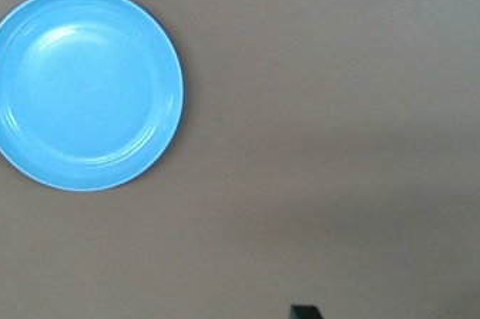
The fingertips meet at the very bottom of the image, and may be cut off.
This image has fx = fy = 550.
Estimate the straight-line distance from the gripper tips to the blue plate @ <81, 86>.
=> 40.3 centimetres
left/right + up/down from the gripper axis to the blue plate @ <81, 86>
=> left 7.2 centimetres / up 4.6 centimetres
